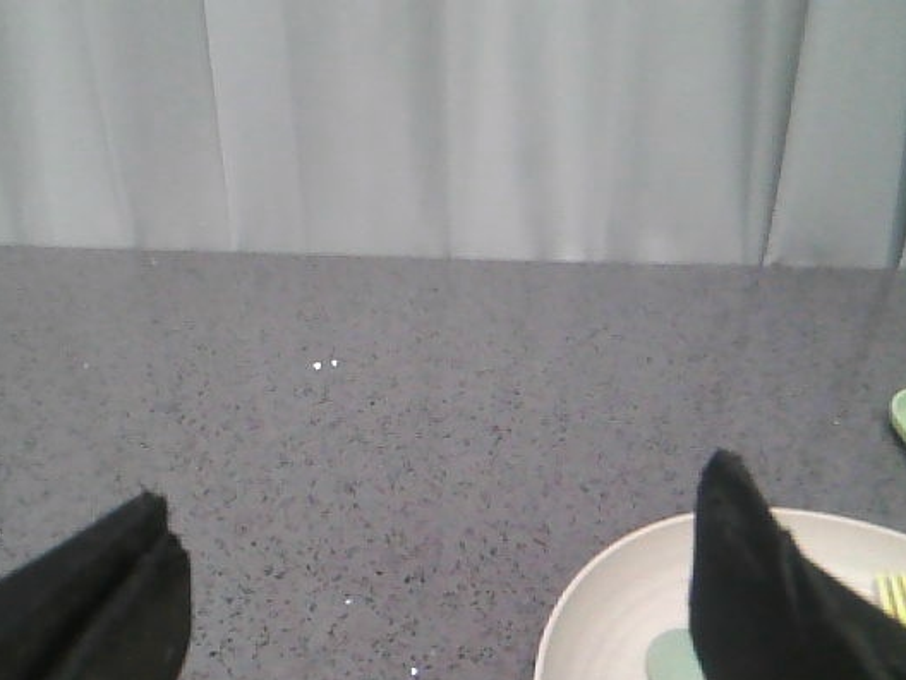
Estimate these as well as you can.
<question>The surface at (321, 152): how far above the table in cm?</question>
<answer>around 8.4 cm</answer>
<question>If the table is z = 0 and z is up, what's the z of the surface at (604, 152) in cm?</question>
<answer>around 8.9 cm</answer>
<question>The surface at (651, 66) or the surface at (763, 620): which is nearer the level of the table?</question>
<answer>the surface at (651, 66)</answer>
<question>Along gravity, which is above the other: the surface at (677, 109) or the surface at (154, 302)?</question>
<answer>the surface at (677, 109)</answer>
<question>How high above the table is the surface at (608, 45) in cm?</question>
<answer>around 16.7 cm</answer>
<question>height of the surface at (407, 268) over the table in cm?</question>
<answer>around 0.0 cm</answer>
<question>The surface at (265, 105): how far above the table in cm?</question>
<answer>around 11.9 cm</answer>
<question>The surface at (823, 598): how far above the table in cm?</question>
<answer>around 22.4 cm</answer>
